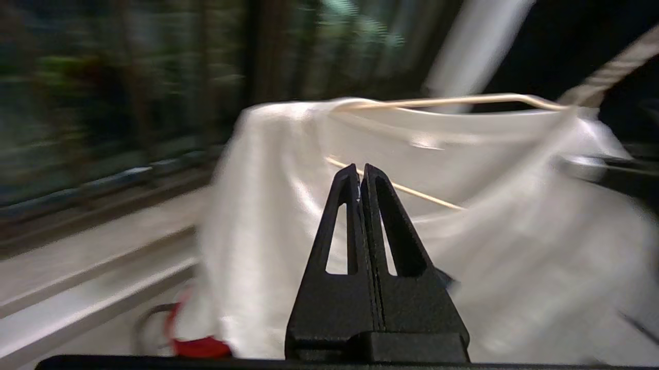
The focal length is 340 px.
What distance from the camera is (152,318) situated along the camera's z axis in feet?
2.612

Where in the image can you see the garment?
(288,169)
